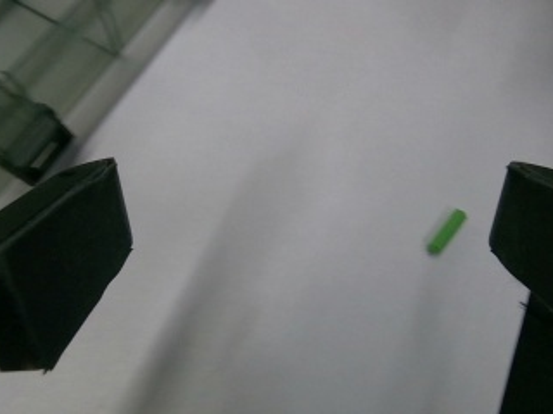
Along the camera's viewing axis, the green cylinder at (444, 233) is 0.17 m out.
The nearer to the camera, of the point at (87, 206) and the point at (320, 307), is the point at (87, 206).
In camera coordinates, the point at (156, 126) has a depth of 0.17 m.
